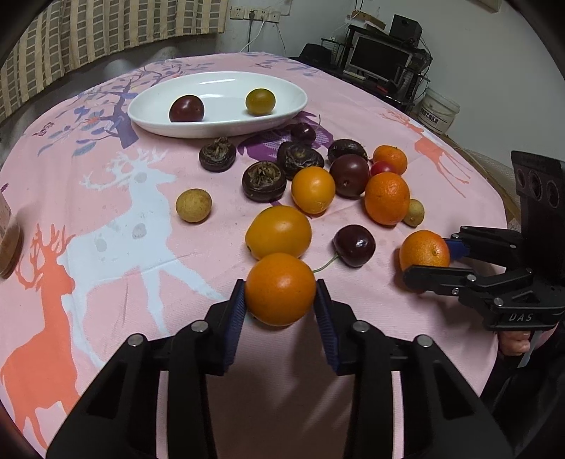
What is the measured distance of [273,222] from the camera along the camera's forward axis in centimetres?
12.6

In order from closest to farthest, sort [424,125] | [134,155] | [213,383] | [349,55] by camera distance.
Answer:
1. [213,383]
2. [134,155]
3. [424,125]
4. [349,55]

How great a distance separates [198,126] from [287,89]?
8.11 inches

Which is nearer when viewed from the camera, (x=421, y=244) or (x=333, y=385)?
(x=333, y=385)

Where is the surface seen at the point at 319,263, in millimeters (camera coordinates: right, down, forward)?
(27, 21, 147)

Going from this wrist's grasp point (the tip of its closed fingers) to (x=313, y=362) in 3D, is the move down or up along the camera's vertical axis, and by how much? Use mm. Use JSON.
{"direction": "down", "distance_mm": 39}

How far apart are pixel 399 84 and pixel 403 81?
8.2cm

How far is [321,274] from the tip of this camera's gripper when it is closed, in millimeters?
31

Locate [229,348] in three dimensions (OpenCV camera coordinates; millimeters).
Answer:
(-19, 45, 74)

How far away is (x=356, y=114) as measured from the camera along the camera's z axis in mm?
340

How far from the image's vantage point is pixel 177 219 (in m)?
0.15

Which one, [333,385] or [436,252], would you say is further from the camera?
[436,252]

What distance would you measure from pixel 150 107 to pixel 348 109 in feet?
1.12

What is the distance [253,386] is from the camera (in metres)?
0.10

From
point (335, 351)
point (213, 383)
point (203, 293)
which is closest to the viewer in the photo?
point (335, 351)

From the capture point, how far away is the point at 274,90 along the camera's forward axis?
0.32 metres

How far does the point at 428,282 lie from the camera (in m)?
0.12

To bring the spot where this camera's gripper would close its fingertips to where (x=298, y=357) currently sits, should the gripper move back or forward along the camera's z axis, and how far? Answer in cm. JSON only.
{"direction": "back", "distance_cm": 2.2}

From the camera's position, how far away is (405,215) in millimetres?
167

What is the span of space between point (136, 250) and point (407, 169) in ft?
1.05

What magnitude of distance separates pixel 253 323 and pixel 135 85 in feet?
1.80

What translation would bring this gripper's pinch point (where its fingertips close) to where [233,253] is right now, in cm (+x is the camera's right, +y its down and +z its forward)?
(-3.0, -2.1, 1.2)

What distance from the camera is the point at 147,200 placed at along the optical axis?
0.517ft

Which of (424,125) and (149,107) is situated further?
(424,125)

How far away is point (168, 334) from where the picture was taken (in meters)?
0.10

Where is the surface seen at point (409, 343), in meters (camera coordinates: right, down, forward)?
(0.053, 0.045, 0.068)

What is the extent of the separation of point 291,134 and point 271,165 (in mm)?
85
